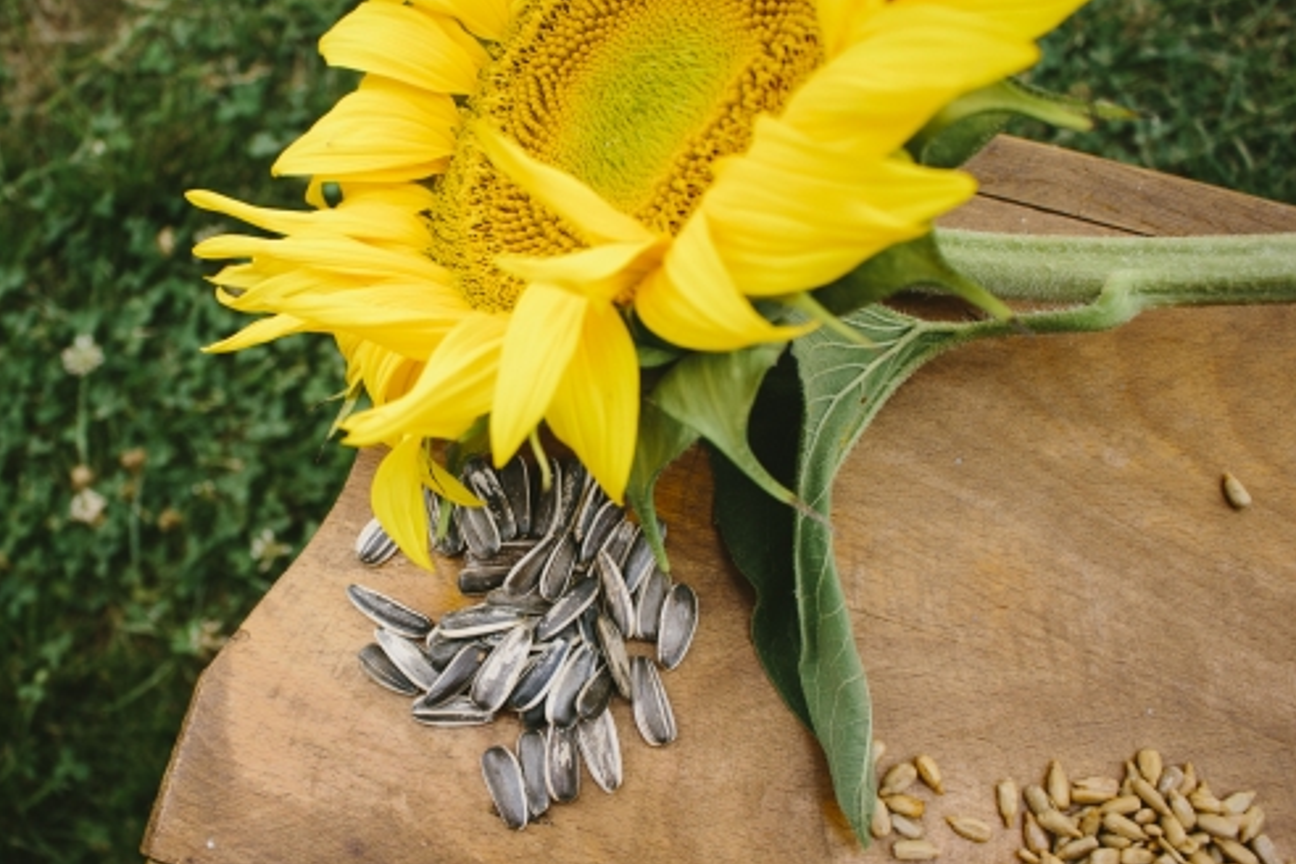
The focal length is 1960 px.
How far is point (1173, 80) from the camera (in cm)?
54.5
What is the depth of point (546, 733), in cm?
41.7
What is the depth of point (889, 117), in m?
0.292
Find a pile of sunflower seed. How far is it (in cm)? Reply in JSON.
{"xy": [536, 630], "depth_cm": 42.6}
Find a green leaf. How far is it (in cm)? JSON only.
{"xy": [767, 530], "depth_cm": 38.2}
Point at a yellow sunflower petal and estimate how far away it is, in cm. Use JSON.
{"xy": [817, 209], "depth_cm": 29.4}
